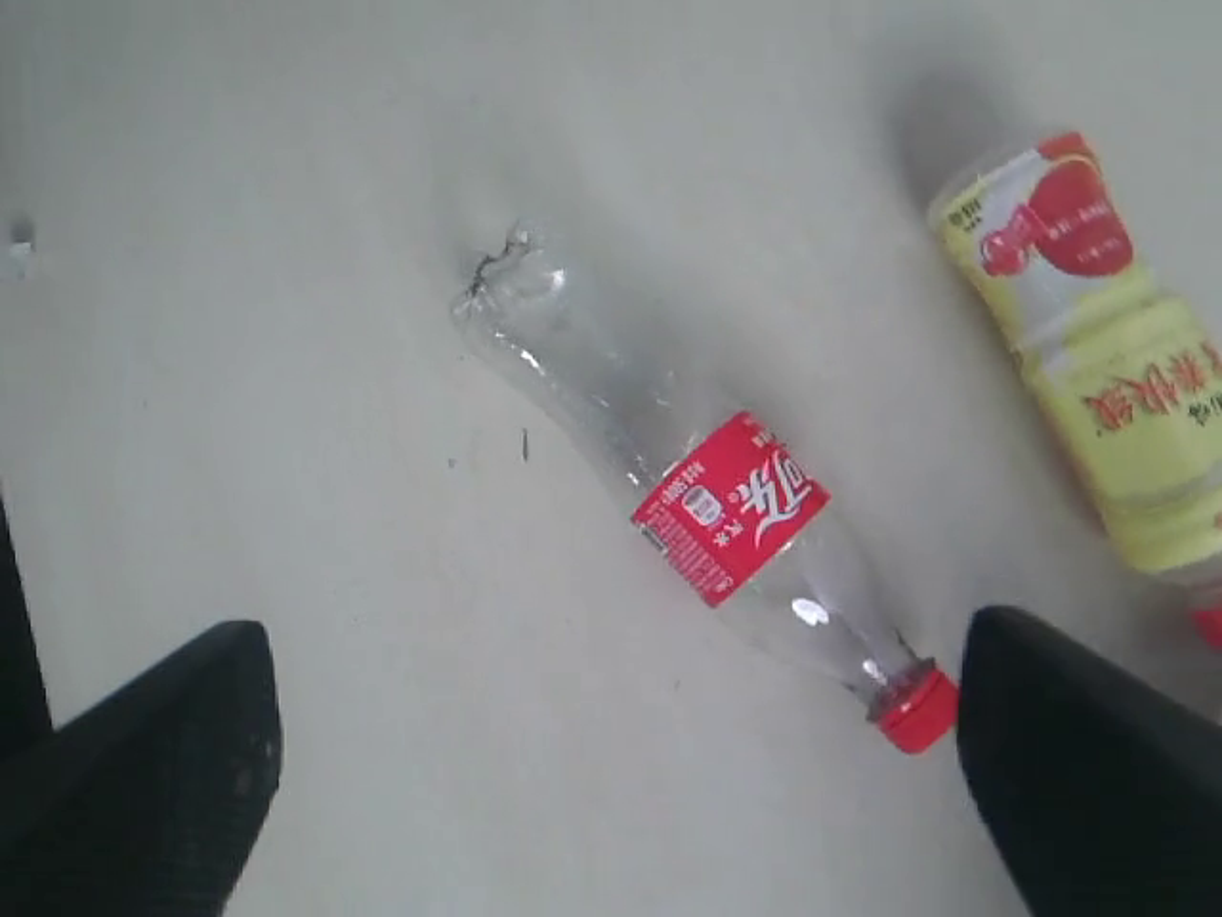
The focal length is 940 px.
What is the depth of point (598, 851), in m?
0.365
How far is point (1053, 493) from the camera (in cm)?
38.9
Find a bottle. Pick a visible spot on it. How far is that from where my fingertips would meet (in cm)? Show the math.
Where the fingertips would meet: at (618, 685), depth ≈ 12.0 cm
Bottle: at (697, 472), depth ≈ 33.5 cm
Ahead = object depth - fingertip depth = 33.5 - 12.0 = 21.5 cm
Right of the fingertips ≈ 3.1 cm
Down from the fingertips ≈ -1.5 cm
Straight-line distance = √(ahead² + right² + down²) = √(21.5² + 3.1² + (-1.5)²) = 21.8 cm
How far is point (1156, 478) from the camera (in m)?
0.337
